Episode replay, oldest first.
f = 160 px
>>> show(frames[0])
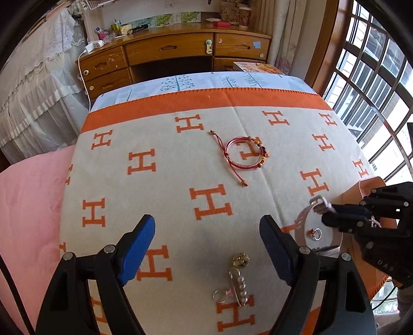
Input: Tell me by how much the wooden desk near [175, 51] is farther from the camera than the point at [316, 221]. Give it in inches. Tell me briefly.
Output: It's 20.8 inches deeper.
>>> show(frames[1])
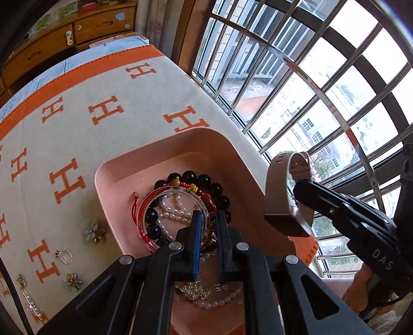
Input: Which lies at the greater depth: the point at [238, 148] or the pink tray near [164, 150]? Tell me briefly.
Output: the point at [238, 148]
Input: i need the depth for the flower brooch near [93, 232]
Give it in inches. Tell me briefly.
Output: Approximately 4.4 inches.
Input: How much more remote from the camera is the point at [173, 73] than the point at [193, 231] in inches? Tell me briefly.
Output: It's 6.2 inches farther away.
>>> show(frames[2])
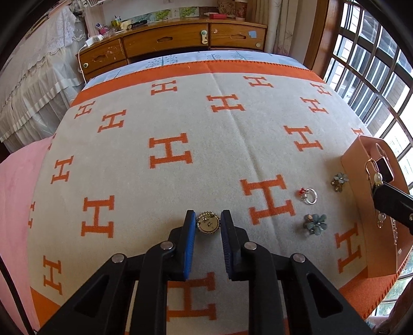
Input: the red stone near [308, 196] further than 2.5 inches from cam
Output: Yes.
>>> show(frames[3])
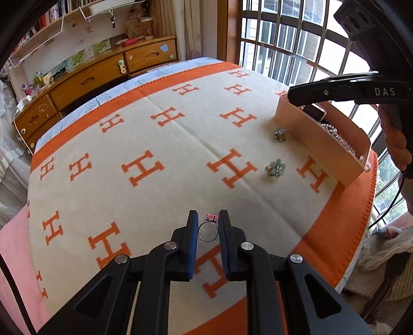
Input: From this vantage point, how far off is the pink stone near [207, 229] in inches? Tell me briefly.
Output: It's about 5.9 inches away.
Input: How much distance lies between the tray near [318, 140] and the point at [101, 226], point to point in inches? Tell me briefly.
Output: It's about 12.2 inches.
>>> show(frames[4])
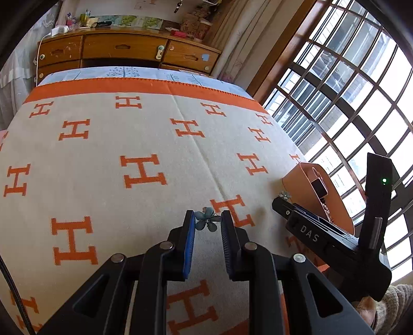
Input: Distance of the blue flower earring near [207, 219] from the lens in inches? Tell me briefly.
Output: The depth is 4.8 inches.
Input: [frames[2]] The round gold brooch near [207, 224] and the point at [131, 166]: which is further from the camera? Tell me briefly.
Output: The point at [131, 166] lies farther out.
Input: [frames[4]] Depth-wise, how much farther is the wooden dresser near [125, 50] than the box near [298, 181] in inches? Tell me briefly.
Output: Close to 15.3 inches.
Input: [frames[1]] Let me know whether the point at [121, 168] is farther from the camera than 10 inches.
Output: No.
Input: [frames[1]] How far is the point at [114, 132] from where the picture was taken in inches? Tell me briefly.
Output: It's 6.8 inches away.
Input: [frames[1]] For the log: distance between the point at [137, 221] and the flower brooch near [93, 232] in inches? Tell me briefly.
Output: I'd say 1.8 inches.
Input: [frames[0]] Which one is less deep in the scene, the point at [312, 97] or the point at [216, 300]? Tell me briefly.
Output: I'd say the point at [216, 300].
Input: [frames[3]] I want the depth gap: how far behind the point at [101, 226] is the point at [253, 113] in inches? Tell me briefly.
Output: 4.7 inches behind.
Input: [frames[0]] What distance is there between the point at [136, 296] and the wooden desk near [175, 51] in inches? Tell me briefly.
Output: About 39.2 inches, straight-line.
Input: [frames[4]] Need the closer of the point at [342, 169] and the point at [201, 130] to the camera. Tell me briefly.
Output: The point at [201, 130] sits closer.
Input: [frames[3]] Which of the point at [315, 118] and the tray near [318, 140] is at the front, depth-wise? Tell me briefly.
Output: Closer: the tray near [318, 140]
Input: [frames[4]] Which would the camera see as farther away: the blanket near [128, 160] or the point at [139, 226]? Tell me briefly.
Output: My answer is the blanket near [128, 160].
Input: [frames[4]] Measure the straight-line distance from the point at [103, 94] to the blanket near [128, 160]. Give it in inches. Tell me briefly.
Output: approx 6.5 inches
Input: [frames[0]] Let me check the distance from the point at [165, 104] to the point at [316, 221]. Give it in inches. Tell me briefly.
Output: Estimated: 13.6 inches.
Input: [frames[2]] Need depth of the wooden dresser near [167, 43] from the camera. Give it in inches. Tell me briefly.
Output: 27.2 inches or so.
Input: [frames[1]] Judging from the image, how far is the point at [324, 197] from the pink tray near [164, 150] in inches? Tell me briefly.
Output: Roughly 5.9 inches.
